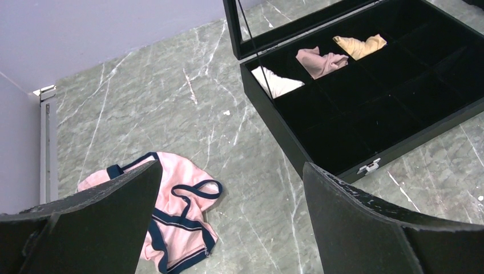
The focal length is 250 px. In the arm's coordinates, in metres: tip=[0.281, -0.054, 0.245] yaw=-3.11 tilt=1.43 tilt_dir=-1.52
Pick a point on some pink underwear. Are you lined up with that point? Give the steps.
Pink underwear: pixel (181, 171)
Spot straight below the gripper: (257, 236)
Gap right in the picture ~ -0.118 m
Gap up in the picture ~ 0.096 m
Picture right, in the arm's axes = (cos(yaw), sin(yaw)) = (cos(-3.11), sin(-3.11)) = (-1.000, -0.032)
Picture up, in the arm's axes = (-sin(yaw), cos(yaw)) = (0.032, -1.000)
Move = gap right * picture right + gap up * picture up = -0.118 * (-1.000, -0.032) + 0.096 * (0.032, -1.000) = (0.121, -0.092) m
Goal = tip + move = (0.281, -0.054) + (0.121, -0.092) = (0.402, -0.146) m
Length of the move = sqrt(0.121**2 + (-0.092)**2) = 0.152 m
Lined up (within 0.02 m)? 0.152 >= 0.02, so no
